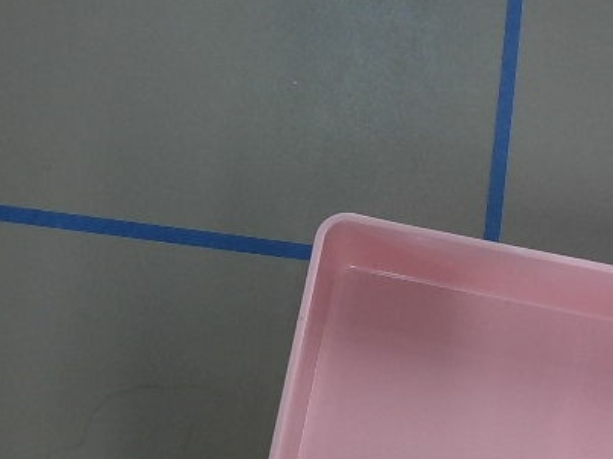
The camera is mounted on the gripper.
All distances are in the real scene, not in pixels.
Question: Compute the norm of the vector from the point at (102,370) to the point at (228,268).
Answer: 3.8 inches

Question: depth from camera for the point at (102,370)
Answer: 16.9 inches

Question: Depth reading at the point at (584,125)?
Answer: 17.7 inches

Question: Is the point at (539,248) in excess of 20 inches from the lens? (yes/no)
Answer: no

